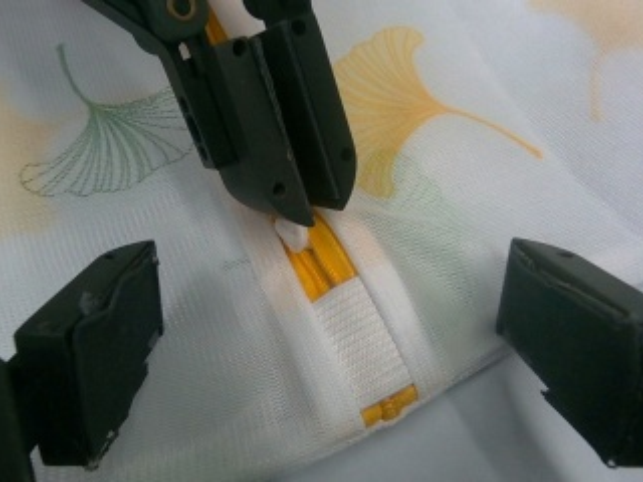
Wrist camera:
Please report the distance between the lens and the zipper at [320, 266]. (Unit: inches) 4.3 inches or so.
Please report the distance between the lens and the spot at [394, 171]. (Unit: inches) 4.9 inches or so.
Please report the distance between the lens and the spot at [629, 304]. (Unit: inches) 2.6 inches or so.
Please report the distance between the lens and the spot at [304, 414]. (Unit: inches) 3.8 inches or so.
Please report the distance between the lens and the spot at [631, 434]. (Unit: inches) 2.6 inches or so.
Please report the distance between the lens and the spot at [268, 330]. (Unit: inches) 4.1 inches or so.
